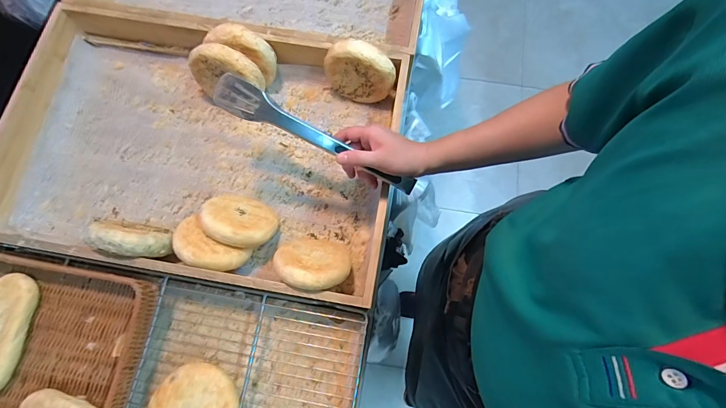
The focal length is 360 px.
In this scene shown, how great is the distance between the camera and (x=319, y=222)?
0.598m

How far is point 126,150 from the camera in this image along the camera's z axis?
63.7cm

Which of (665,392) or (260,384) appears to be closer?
(665,392)

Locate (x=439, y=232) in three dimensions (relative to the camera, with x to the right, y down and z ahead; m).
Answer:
(0.310, 0.117, 1.461)

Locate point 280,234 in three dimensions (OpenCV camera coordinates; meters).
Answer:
(-0.135, 0.050, 0.590)

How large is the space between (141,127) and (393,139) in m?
0.477

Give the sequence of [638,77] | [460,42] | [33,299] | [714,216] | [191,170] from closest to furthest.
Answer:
[714,216] < [638,77] < [33,299] < [191,170] < [460,42]

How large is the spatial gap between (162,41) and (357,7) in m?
0.375

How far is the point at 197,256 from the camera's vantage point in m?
0.494

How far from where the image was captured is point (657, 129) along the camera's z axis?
0.198 m

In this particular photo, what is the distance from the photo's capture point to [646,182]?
198 mm

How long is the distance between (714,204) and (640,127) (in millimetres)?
58

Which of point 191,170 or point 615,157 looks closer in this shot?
point 615,157

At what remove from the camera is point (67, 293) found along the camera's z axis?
51.9 cm

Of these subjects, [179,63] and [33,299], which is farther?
[179,63]

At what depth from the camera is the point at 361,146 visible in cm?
50.2

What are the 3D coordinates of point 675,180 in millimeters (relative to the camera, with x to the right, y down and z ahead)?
(161, -12, 186)

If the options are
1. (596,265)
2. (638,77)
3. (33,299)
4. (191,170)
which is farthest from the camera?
(191,170)

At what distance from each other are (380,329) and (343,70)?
0.442 m

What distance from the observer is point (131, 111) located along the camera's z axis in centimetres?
66.0

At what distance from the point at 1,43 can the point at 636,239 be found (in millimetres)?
1250

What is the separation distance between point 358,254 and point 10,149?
0.597 m

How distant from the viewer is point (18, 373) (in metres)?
0.493
